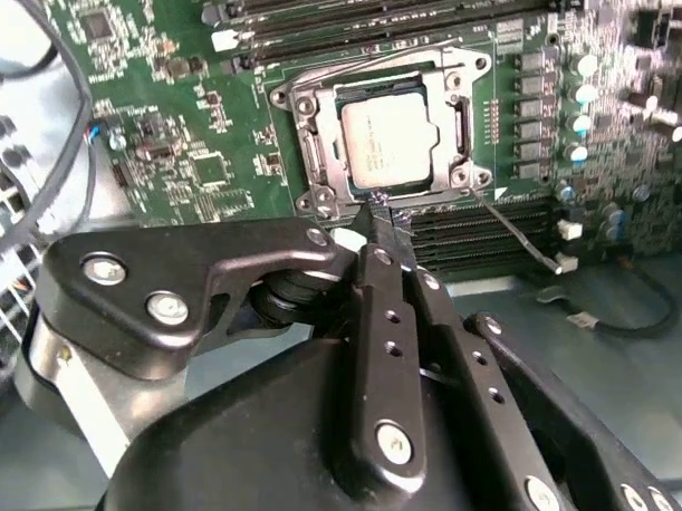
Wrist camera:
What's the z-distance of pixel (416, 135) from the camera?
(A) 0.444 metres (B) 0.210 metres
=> B
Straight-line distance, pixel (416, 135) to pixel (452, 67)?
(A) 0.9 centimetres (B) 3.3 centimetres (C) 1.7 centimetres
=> B
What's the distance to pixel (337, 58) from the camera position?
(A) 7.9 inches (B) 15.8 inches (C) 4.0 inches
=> A
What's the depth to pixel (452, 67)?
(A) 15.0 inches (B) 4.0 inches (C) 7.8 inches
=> C
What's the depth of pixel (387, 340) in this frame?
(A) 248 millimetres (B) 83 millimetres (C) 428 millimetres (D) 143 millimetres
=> B
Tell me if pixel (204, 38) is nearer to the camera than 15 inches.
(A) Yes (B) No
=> A
